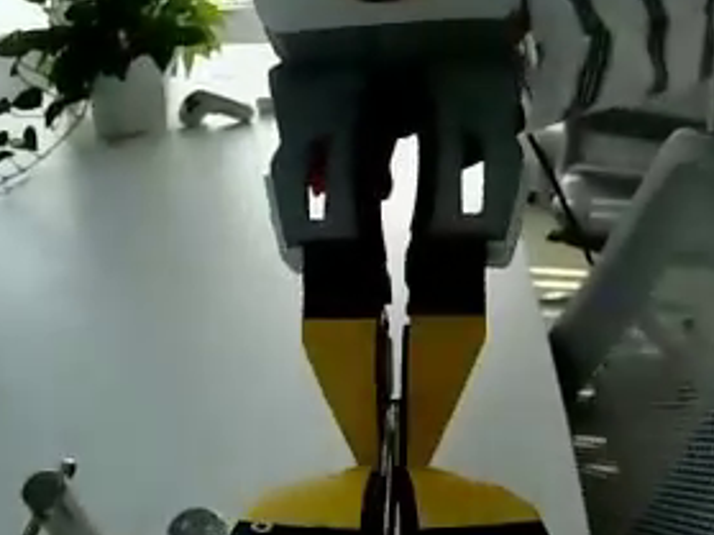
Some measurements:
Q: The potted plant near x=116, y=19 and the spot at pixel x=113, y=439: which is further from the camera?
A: potted plant near x=116, y=19
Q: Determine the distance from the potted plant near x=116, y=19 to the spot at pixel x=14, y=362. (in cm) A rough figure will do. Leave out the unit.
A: 59
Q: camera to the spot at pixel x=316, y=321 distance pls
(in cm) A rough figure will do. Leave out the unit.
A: 14
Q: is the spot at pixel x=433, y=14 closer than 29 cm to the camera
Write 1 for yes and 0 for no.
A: 1
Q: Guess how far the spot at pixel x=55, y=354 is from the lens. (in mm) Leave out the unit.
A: 327
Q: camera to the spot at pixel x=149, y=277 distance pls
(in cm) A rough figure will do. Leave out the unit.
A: 42
